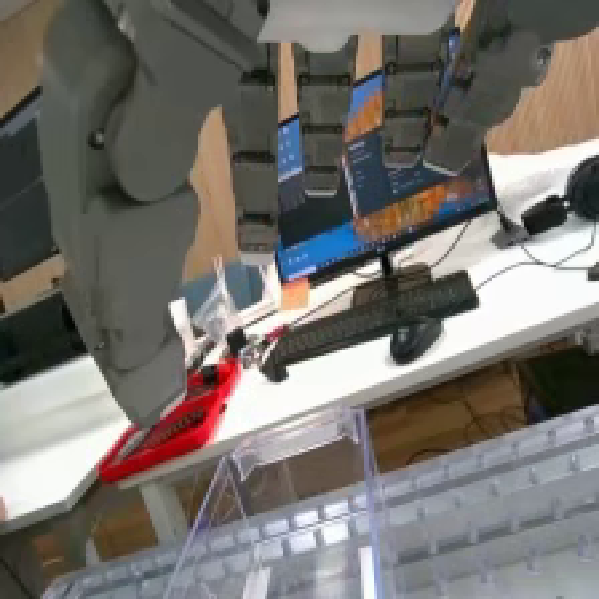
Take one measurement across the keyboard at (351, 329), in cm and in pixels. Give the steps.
Real size ≈ 44.7 cm
Endpoints: (265, 362), (473, 284)
Apparent size = √((473 − 265)² + (362 − 284)²) = 222 px
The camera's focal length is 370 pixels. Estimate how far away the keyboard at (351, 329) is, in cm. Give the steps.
Distance from the camera = focal length × real size / apparent size = 370 × 44.7 / 222 = 74.5 cm
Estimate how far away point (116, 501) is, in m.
0.640
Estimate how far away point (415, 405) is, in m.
2.005
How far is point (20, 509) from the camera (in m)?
0.674
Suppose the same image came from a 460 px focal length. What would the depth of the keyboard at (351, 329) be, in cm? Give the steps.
Distance from the camera = focal length × real size / apparent size = 460 × 44.7 / 222 = 92.6 cm
